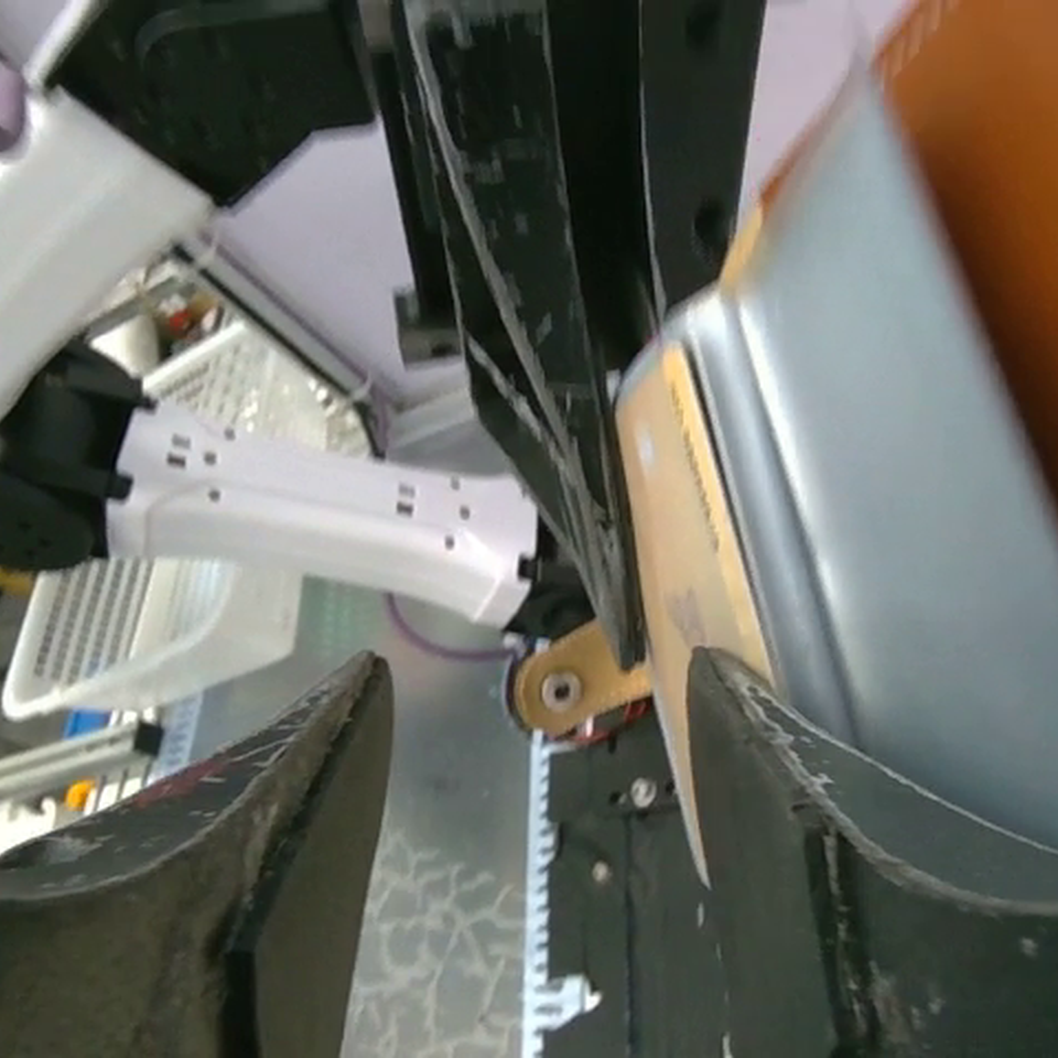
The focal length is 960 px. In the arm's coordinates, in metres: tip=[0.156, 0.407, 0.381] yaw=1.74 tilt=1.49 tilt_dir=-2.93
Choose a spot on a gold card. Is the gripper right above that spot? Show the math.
Gold card: pixel (679, 552)
Where the gripper would land: (972, 997)
Offset right in the picture ≈ 0.022 m (as if seen from straight overhead; perspective puts the point's pixel left of the landing spot)
Offset up in the picture ≈ 0.020 m
Picture right, in the arm's axes = (cos(yaw), sin(yaw)) = (cos(1.74), sin(1.74)) = (-0.168, 0.986)
Picture up, in the arm's axes = (-sin(yaw), cos(yaw)) = (-0.986, -0.168)
Move = offset right · picture right + offset up · picture up = 0.022 · (-0.168, 0.986) + 0.020 · (-0.986, -0.168) = (-0.023, 0.018) m
Target = tip + move = (0.156, 0.407) + (-0.023, 0.018) = (0.133, 0.425) m
Distance to move = √((-0.023)² + 0.018²) = 0.029 m
Lined up (within 0.02 m)? 0.029 ≥ 0.02, so no
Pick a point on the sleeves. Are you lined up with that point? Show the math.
Sleeves: pixel (867, 508)
Where the gripper would land: (972, 997)
Offset right in the picture ≈ 0.056 m (as if seen from straight overhead; perspective puts the point's pixel left of the landing spot)
Offset up in the picture ≈ 0.000 m
Picture right, in the arm's axes = (cos(yaw), sin(yaw)) = (cos(1.74), sin(1.74)) = (-0.168, 0.986)
Picture up, in the arm's axes = (-sin(yaw), cos(yaw)) = (-0.986, -0.168)
Move = offset right · picture right + offset up · picture up = 0.056 · (-0.168, 0.986) + 0.000 · (-0.986, -0.168) = (-0.009, 0.055) m
Target = tip + move = (0.156, 0.407) + (-0.009, 0.055) = (0.147, 0.462) m
Distance to move = √((-0.009)² + 0.055²) = 0.056 m
Lined up (within 0.02 m)? 0.056 ≥ 0.02, so no
